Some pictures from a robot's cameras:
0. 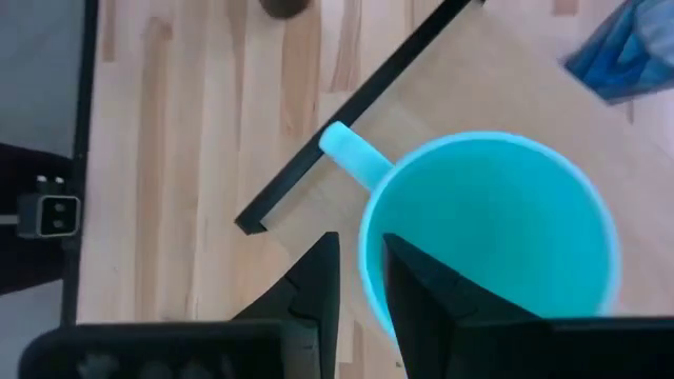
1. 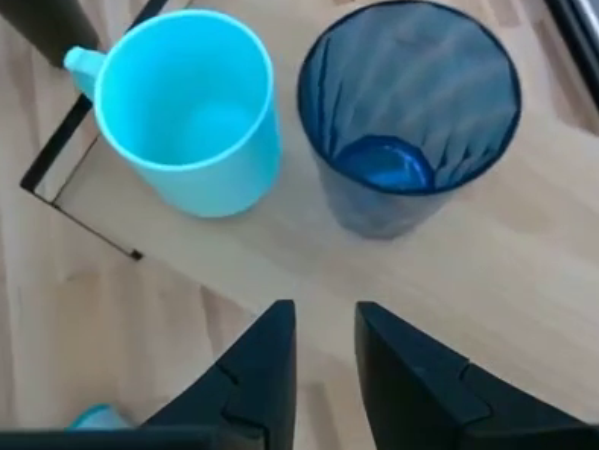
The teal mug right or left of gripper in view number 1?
left
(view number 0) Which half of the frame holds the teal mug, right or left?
right
